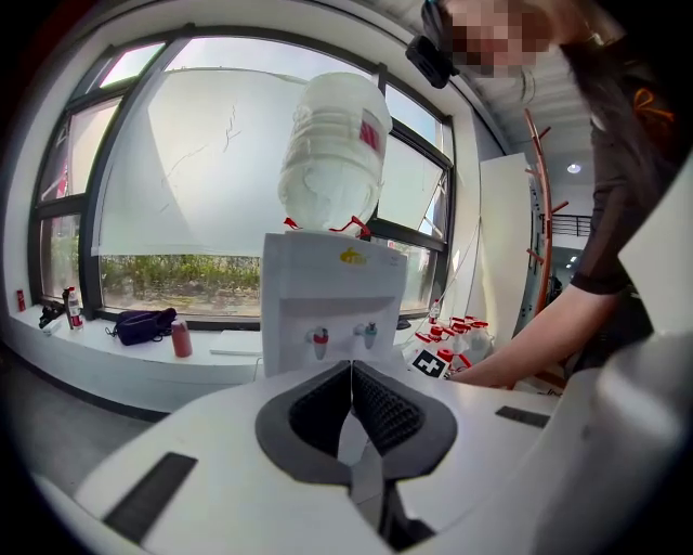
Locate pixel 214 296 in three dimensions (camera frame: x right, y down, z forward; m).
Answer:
(-0.742, 0.092, 0.761)

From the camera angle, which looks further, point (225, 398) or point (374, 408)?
point (374, 408)

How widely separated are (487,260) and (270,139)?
1.732m

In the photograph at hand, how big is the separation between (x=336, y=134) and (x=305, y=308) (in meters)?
0.348

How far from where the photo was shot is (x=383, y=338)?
0.379 metres

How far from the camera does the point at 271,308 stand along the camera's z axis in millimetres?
232

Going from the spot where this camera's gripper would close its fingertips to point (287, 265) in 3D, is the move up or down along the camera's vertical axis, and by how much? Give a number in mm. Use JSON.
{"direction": "up", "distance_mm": 75}

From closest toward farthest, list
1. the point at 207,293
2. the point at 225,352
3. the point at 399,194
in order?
1. the point at 225,352
2. the point at 207,293
3. the point at 399,194

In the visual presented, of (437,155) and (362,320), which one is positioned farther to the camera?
(437,155)

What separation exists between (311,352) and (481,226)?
1567 mm

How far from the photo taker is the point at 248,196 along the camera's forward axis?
729 millimetres

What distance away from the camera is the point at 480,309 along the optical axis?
3.712ft

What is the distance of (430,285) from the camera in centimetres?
154.3

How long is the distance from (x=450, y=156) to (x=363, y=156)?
1.698m

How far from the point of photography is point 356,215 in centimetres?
35.3

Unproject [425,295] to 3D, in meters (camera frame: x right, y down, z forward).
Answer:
(0.764, 0.156, 1.551)

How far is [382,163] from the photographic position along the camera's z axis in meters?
0.363

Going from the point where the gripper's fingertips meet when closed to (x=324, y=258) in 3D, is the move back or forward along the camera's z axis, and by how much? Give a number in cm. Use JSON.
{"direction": "forward", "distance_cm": 14.7}

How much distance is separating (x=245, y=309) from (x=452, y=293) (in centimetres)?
162.8

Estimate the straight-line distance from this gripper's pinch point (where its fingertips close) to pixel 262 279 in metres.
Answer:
0.182

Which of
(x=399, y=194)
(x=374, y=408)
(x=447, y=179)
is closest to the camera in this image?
(x=374, y=408)

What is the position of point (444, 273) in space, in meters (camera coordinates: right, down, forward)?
(0.913, -0.058, 1.433)

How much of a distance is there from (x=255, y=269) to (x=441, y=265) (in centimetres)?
154.5

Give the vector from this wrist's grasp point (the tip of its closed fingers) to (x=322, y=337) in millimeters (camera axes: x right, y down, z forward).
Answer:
(-54, 48, 167)

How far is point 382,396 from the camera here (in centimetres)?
7.3

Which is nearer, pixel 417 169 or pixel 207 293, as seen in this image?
pixel 207 293

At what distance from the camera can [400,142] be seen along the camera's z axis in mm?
1036
